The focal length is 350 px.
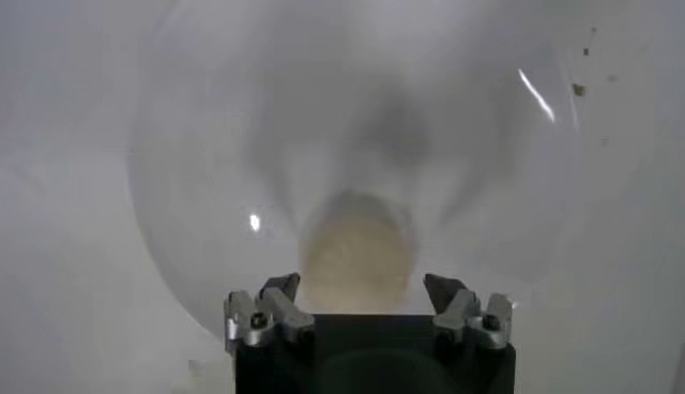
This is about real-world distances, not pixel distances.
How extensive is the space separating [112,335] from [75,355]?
0.03 m

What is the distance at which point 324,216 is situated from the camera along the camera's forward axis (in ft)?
0.86

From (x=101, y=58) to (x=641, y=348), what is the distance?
0.49 meters

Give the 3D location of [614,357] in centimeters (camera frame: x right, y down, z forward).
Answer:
(23.8, 14.0, 30.8)

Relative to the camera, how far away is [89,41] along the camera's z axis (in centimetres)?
24.0

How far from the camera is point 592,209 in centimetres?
28.8

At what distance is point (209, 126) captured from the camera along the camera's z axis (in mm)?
244

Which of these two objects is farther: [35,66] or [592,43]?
[592,43]

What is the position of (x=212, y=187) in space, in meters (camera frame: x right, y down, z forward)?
(-0.096, -0.008, 0.251)

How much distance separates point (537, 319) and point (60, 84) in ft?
1.34

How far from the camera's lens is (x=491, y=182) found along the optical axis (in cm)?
27.2

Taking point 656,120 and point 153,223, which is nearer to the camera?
point 153,223

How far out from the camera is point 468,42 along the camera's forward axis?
0.25 metres

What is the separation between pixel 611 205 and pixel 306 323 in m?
0.28

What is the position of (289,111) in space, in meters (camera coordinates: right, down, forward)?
(-0.041, -0.062, 0.251)

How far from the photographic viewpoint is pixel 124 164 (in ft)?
0.83

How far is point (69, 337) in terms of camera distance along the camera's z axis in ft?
0.86

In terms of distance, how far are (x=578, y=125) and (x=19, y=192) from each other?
42.3cm

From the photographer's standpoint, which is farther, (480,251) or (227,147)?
(480,251)

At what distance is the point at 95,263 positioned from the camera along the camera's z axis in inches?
10.15

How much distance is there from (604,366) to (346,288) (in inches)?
9.67
